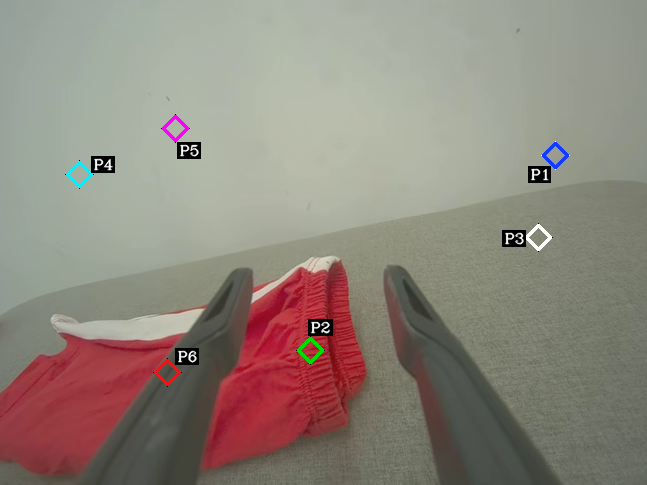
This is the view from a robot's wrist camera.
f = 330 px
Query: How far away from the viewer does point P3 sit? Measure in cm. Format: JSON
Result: {"answer_cm": 32.7}
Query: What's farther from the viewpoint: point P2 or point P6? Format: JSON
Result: {"answer": "point P2"}
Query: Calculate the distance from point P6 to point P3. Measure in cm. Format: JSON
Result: {"answer_cm": 36.3}
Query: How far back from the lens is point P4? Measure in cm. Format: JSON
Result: {"answer_cm": 67.5}
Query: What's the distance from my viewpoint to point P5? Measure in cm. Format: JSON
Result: {"answer_cm": 62.1}
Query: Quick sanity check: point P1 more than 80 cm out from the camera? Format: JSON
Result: {"answer": false}
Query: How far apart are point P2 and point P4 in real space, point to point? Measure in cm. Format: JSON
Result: {"answer_cm": 71.6}
